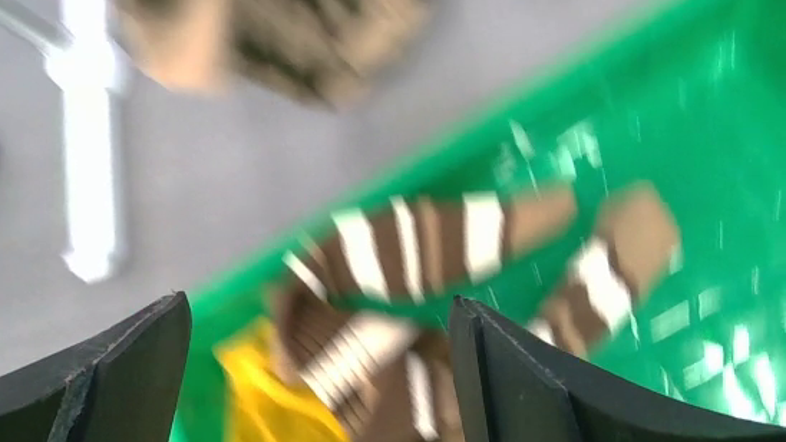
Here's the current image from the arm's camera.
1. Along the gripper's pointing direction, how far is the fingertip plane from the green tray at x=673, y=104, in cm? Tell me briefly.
Around 16.5 centimeters forward.
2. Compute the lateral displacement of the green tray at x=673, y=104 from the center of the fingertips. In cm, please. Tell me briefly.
Close to 18.3 centimeters to the right.
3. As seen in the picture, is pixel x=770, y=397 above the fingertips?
No.
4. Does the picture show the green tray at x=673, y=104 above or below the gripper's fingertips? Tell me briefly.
The green tray at x=673, y=104 appears above the gripper's fingertips in the picture.
